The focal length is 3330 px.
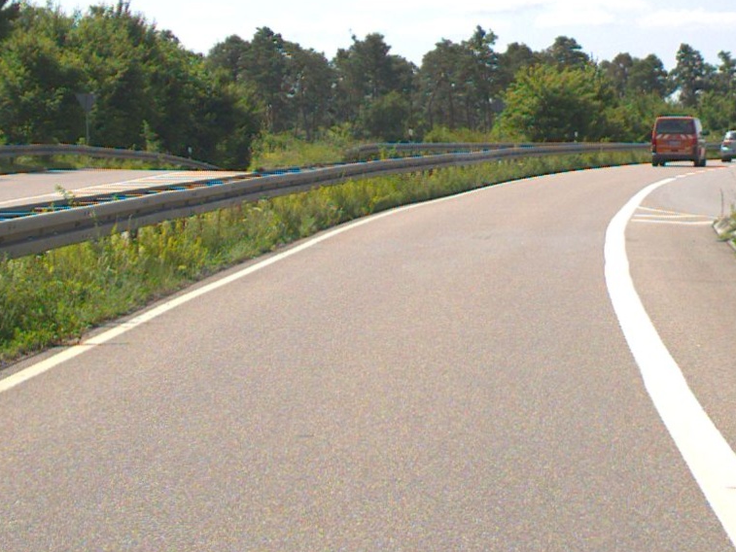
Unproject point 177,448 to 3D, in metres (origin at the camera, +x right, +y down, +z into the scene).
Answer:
(-0.88, 0.79, 15.41)

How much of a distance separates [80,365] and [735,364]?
4.13m

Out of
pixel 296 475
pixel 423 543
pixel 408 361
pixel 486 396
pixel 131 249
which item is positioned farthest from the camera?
pixel 131 249

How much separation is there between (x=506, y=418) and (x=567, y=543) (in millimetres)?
4972

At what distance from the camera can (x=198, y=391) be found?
1858 centimetres

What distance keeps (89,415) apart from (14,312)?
481 centimetres

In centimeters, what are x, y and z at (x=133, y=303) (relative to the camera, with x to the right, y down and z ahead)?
(-179, 21, 2554)

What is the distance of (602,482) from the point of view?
14.2 meters

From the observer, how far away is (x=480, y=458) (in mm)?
15125

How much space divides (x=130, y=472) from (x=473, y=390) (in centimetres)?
487

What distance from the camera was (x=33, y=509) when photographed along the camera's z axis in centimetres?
1297

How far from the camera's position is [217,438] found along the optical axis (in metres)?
15.9

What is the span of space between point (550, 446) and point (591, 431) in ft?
3.33

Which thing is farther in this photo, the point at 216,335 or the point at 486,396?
the point at 216,335

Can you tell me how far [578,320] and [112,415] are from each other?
30.2 ft

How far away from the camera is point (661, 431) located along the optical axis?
1659 centimetres

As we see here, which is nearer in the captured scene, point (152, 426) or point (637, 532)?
point (637, 532)

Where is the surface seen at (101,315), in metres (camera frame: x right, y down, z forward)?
(-1.83, 0.27, 22.98)

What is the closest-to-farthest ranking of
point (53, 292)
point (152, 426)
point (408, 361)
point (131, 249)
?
point (152, 426) < point (408, 361) < point (53, 292) < point (131, 249)

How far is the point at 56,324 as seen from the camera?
22381 mm

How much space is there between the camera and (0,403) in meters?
17.7

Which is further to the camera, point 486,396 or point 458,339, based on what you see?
point 458,339

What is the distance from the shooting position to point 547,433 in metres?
16.3
